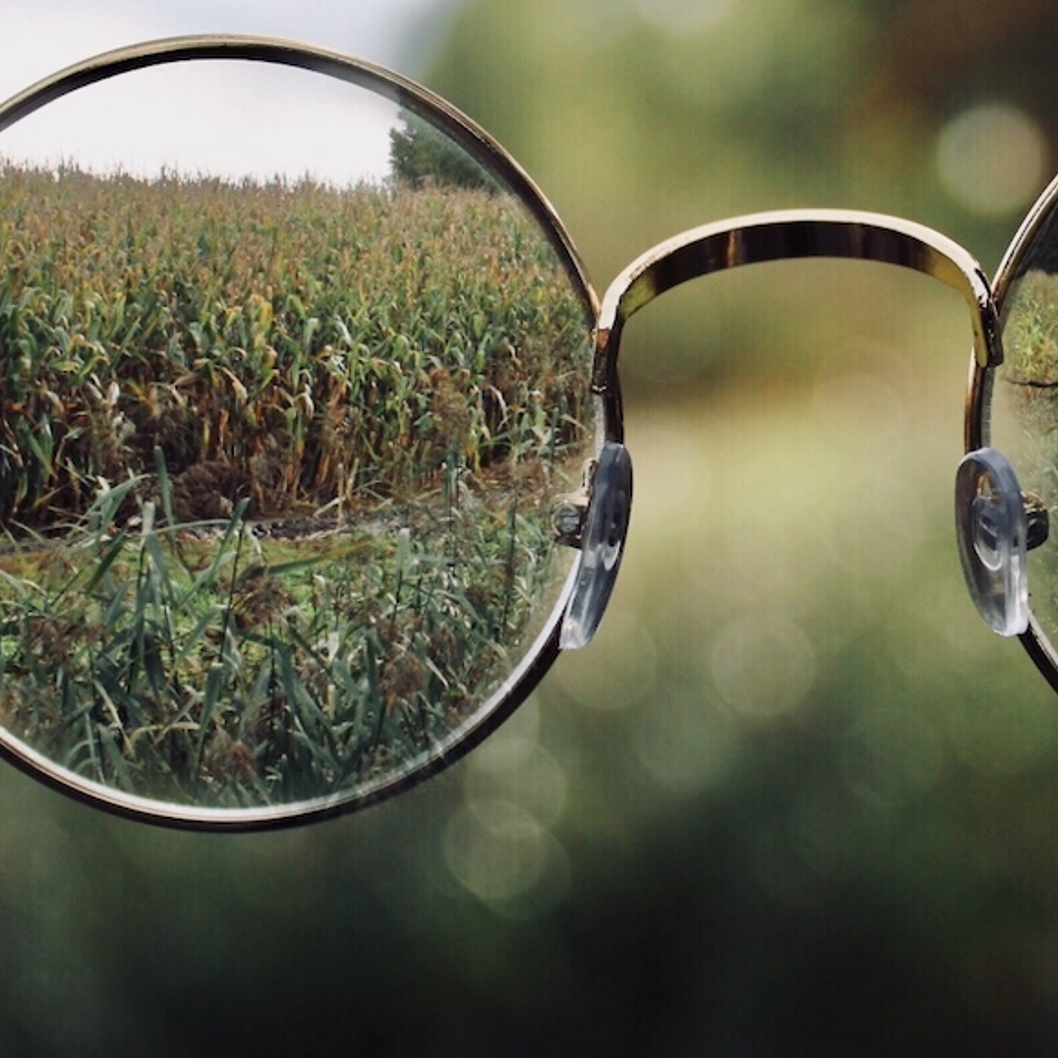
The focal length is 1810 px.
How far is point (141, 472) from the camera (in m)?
0.112
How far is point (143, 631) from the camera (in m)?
0.112
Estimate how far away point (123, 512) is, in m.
0.112
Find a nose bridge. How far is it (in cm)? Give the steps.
Position in the image: (790, 247)
Edges: (605, 293), (973, 256)
Size in pixels = √((973 − 605)² + (293 − 256)²) = 370 px
Physical size ≈ 2.3 cm
Depth = focal length × physical size / size in pixels = 1810 × 2.3 / 370 = 11.3 cm
